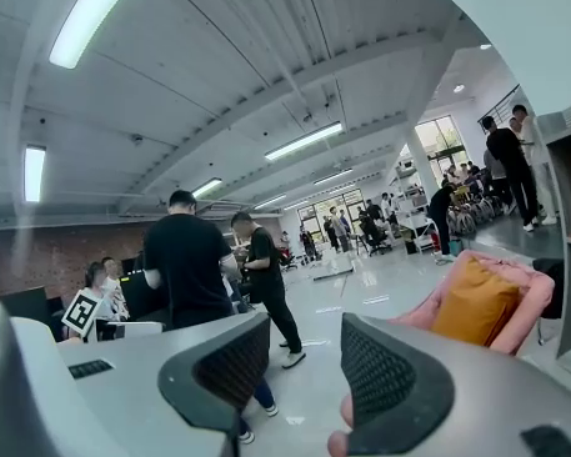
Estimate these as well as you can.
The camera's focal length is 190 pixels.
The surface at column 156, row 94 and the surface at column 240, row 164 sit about 2.26m from each other.
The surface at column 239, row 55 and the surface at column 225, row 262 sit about 1.78m from each other.
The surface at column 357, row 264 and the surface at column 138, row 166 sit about 5.07m from each other.
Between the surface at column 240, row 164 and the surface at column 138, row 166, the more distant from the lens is the surface at column 240, row 164.
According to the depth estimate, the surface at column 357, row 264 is 4.67m from the camera.
